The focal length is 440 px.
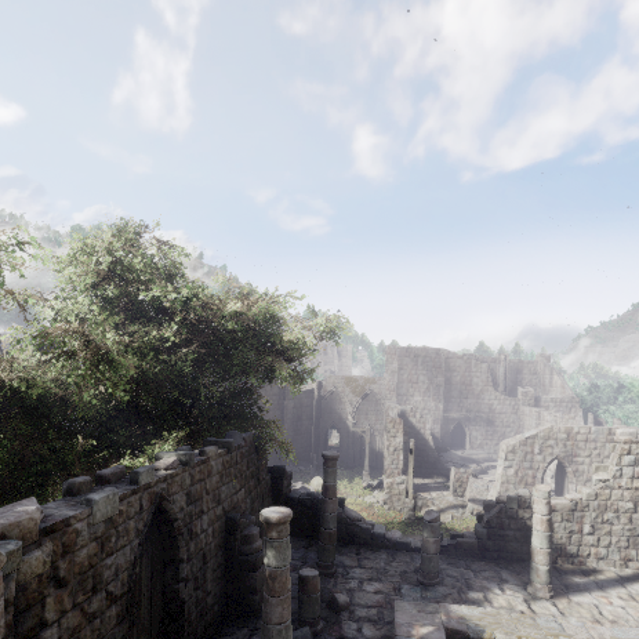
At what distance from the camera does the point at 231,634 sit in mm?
11088

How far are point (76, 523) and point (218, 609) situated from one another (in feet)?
22.8

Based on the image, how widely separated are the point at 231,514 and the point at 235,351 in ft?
15.0

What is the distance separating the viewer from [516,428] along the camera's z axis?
45965 millimetres

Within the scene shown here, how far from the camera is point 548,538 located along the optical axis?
13.4m

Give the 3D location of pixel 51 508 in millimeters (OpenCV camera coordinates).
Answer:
(-3984, 2863, 6563)

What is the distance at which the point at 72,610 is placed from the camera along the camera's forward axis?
6.30 metres

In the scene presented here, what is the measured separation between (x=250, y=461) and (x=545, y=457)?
21.3 metres

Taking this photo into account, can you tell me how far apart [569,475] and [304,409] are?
1037 inches

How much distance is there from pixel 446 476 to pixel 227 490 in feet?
96.7

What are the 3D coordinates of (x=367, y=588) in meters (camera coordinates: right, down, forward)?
(1.55, 8.65, 13.64)

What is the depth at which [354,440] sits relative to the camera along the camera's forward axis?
156 ft

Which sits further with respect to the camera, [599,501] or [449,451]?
[449,451]

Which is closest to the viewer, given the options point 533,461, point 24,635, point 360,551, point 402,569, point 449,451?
point 24,635

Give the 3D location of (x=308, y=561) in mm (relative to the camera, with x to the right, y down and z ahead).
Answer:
(-378, 8762, 15473)

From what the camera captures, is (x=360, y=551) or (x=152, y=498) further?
(x=360, y=551)

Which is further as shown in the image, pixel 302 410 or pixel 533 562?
pixel 302 410

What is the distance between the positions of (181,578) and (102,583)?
2961 millimetres

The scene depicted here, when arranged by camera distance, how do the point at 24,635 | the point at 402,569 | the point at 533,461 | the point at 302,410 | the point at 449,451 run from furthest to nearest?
1. the point at 302,410
2. the point at 449,451
3. the point at 533,461
4. the point at 402,569
5. the point at 24,635

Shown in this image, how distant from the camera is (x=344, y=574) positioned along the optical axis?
14.6 meters

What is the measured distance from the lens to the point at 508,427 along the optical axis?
46116 millimetres

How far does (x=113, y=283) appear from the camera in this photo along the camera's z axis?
12545mm

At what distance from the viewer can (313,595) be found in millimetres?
11194
